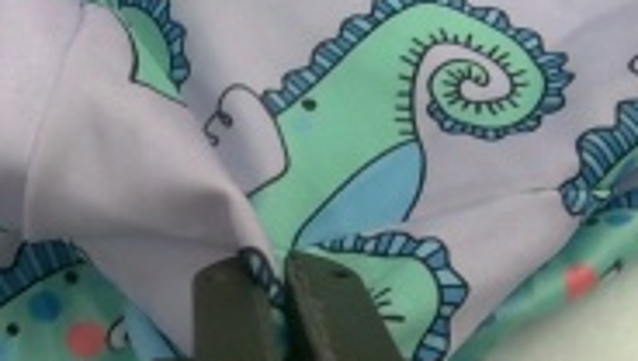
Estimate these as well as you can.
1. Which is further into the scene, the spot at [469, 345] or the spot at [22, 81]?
spot at [469, 345]
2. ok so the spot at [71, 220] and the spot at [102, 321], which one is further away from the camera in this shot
spot at [102, 321]
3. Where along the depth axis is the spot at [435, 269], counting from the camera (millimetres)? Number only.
127
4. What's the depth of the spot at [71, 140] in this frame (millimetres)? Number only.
114
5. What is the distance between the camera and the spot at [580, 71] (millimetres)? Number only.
173
